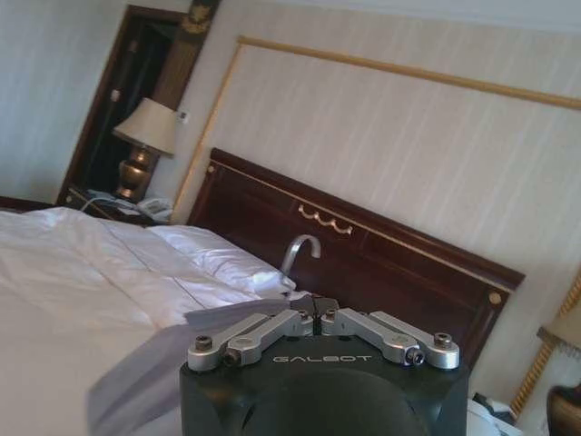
Query: What depth would a depth sensor at the camera report for the spot at (158,216)?
Result: 2.40 metres.
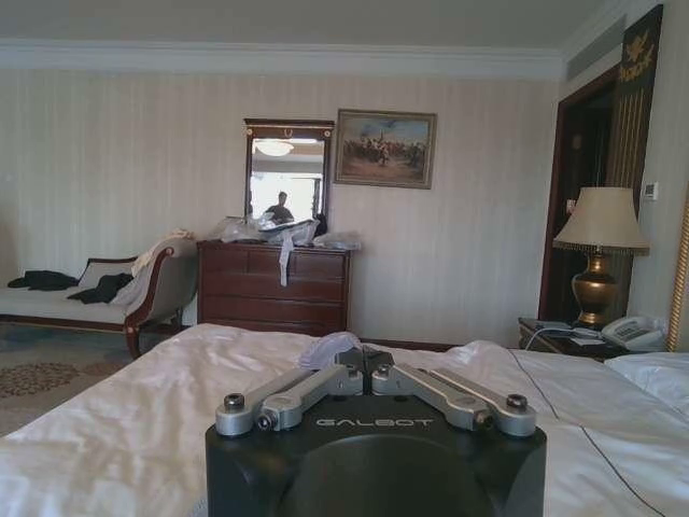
Query: What depth would a depth sensor at the camera report for the spot at (422,73)?
Result: 3.44 metres.
